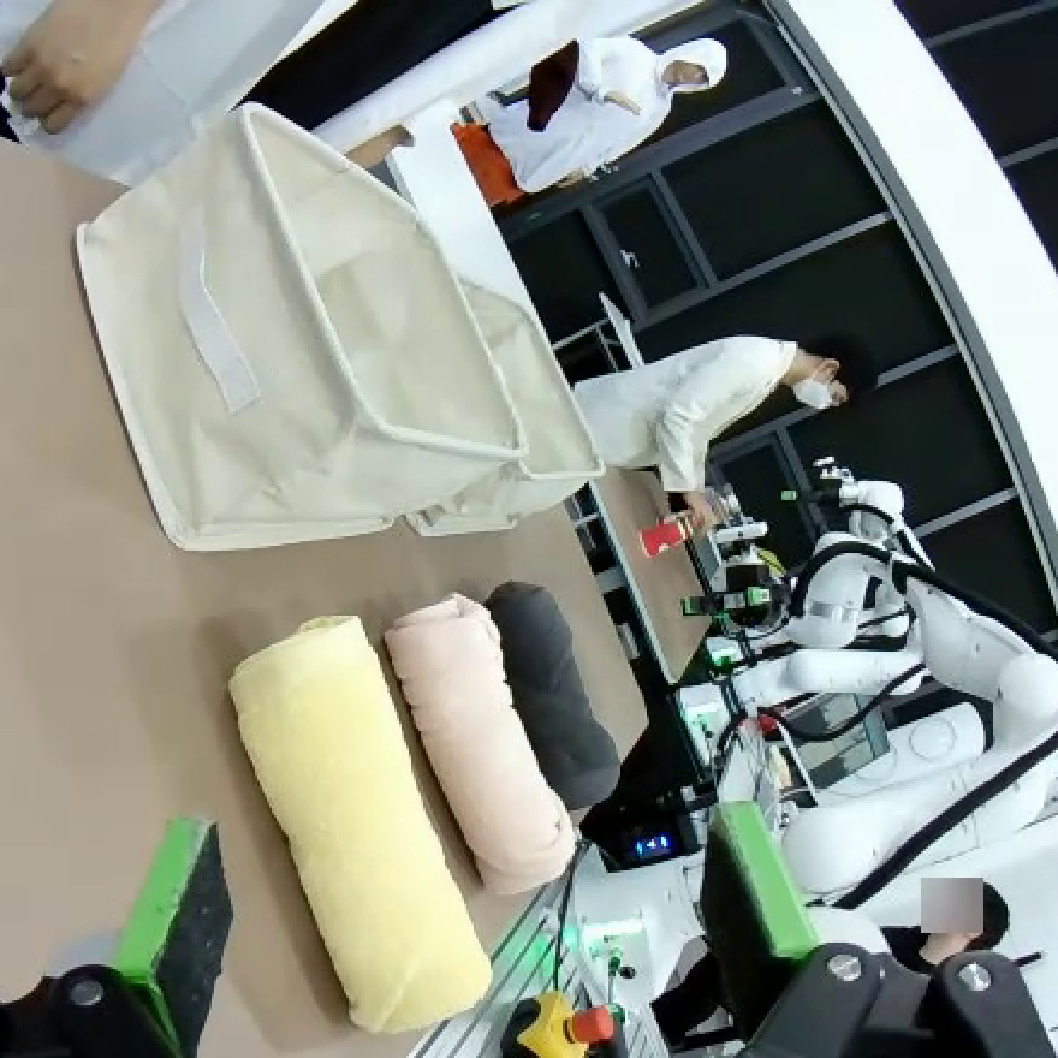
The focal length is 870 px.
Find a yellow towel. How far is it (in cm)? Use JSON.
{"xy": [364, 830], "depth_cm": 42.3}
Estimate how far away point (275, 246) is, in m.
0.413
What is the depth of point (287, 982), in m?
0.400
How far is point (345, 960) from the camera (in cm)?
41.7
